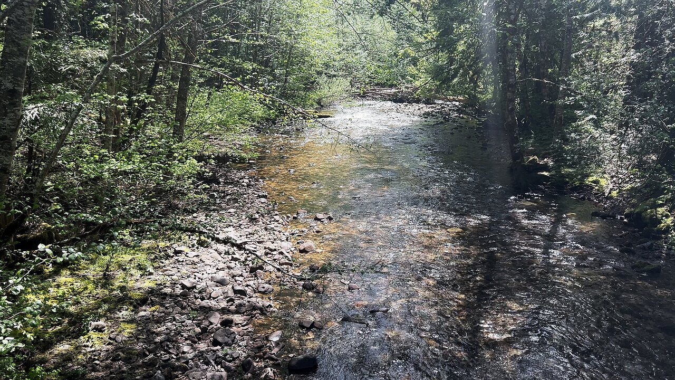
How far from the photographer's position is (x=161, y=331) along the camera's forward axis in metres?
5.81

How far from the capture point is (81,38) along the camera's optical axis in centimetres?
963

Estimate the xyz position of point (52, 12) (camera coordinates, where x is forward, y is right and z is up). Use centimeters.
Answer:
(1324, -953, 594)

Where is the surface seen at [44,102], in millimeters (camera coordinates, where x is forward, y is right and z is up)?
(6469, -4802, 1428)

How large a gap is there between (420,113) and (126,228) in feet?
75.7

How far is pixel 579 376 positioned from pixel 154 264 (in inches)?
285

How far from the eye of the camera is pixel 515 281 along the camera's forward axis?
813cm

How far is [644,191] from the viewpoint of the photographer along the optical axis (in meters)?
11.0

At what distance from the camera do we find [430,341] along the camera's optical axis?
20.5ft

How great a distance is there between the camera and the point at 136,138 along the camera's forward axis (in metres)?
10.0

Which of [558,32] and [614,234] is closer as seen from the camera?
[614,234]

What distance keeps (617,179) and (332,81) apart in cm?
2104

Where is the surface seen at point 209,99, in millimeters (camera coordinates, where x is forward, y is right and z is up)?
(13727, -4440, 3140)

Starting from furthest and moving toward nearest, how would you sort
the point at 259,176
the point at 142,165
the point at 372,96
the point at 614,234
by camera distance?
the point at 372,96, the point at 259,176, the point at 614,234, the point at 142,165

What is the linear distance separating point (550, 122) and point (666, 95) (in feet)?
25.9

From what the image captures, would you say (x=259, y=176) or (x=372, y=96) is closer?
(x=259, y=176)

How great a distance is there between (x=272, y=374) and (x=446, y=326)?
3005 mm

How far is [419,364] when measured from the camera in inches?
227

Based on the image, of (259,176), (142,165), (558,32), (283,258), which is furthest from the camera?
(558,32)

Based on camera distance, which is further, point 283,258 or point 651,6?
point 651,6

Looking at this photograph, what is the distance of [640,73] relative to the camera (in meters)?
11.3

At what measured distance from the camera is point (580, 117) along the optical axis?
13.9 meters

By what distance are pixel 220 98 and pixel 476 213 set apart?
9382 mm
